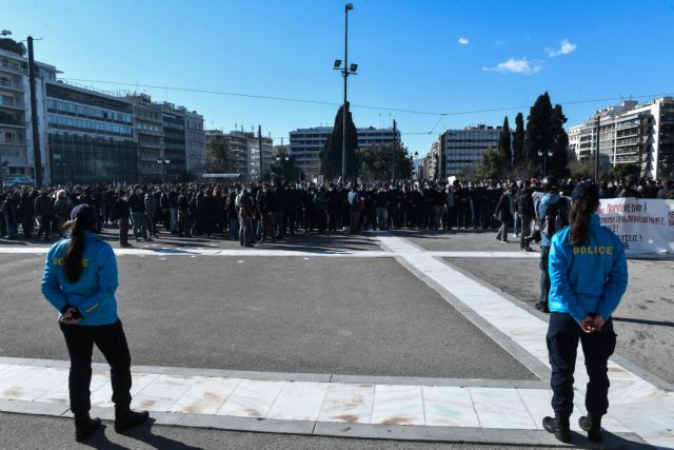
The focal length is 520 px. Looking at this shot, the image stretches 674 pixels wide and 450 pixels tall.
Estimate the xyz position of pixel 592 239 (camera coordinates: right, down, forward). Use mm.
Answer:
(1811, 105, 3668)

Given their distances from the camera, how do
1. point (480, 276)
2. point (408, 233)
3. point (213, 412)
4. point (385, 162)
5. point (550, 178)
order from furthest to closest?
point (385, 162), point (408, 233), point (480, 276), point (550, 178), point (213, 412)

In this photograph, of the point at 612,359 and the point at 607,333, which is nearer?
the point at 607,333

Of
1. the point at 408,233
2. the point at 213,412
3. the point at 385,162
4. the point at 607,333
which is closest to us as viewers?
the point at 607,333

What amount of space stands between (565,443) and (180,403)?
3.16m

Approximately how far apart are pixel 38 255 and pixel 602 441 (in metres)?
14.2

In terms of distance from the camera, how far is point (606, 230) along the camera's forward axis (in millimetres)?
3746

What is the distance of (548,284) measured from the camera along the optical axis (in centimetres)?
739

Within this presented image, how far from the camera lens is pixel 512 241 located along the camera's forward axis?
648 inches

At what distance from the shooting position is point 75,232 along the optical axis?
3895 mm

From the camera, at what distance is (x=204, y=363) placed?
565 cm

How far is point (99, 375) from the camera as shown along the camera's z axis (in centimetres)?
525

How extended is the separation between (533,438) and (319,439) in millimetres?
1604

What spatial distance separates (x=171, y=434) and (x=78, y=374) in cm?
85

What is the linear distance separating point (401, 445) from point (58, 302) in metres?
2.79

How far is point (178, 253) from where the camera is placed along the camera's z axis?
1414 cm

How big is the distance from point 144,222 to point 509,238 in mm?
12065

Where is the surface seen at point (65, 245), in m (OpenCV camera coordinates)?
(-2.06, 0.15, 3.93)

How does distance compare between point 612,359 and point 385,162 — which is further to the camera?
point 385,162

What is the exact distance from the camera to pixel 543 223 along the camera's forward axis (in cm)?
809

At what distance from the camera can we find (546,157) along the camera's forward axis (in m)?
62.7

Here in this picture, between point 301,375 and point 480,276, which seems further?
point 480,276

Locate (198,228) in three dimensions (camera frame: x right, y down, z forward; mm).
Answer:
(-4937, 113, 18438)
